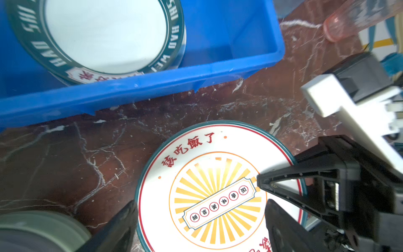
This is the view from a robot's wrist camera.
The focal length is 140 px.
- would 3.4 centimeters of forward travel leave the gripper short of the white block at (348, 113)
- Yes.
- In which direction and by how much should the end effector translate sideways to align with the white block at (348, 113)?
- Right by 12.2 centimeters.
